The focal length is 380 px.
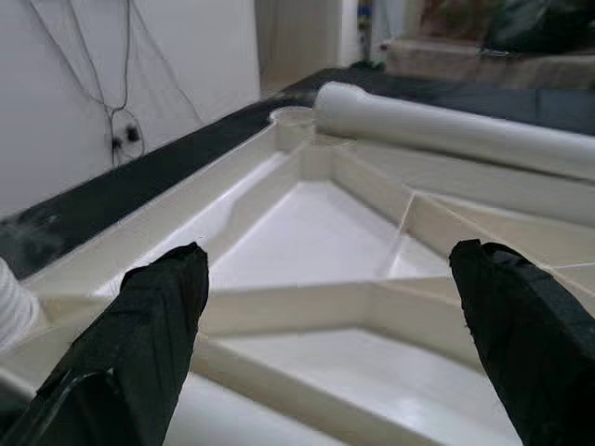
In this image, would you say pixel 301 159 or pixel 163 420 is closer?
pixel 163 420

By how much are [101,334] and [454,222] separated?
23.7cm

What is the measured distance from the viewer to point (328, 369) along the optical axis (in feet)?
0.580

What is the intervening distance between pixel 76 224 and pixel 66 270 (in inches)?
3.65

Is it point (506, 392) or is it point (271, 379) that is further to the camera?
point (271, 379)

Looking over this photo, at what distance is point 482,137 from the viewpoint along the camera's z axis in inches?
11.30

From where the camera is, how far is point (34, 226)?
295 mm

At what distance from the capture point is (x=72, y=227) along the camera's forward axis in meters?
0.290

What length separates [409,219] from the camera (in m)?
0.279

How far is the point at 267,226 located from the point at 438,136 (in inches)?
6.02

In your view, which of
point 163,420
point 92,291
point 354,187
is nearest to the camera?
point 163,420

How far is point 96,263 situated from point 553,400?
0.769 ft

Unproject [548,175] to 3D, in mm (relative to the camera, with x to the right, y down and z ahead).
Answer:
(185, -33, 275)

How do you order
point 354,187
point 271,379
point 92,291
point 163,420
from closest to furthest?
1. point 163,420
2. point 271,379
3. point 92,291
4. point 354,187

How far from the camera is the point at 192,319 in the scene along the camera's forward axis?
9.0cm

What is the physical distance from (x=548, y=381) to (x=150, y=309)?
72mm

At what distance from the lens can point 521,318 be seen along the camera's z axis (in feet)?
0.238

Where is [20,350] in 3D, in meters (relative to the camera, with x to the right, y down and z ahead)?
(-0.121, 0.057, 0.165)

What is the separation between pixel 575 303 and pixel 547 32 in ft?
3.605

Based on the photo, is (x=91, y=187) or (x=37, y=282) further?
(x=91, y=187)

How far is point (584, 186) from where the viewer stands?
26.3 centimetres

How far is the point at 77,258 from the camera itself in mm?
218

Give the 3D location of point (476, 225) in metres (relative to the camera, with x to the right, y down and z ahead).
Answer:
(0.125, 0.004, 0.261)
